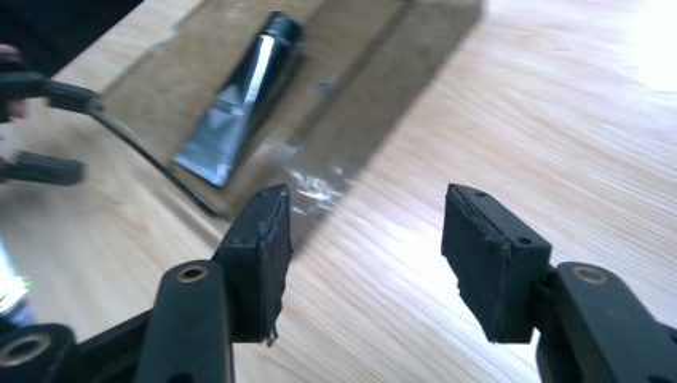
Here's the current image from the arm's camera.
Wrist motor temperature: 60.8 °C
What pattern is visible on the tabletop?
A streaked wood grain
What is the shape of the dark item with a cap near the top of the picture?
It is an elongated tube that flattens and widens towards the end opposite its cap.
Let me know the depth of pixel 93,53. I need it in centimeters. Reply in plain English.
I'd estimate 42cm.
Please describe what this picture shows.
The picture shows black gripper jaws above a light wooden surface, with a dark squeeze tube in a shallow container and part of another black gripper at the left.
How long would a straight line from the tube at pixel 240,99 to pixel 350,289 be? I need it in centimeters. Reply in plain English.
Around 16cm.
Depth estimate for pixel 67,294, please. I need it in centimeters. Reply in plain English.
Close to 26cm.
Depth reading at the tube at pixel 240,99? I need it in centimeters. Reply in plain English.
I'd say 27cm.
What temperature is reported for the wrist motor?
60.8 °C
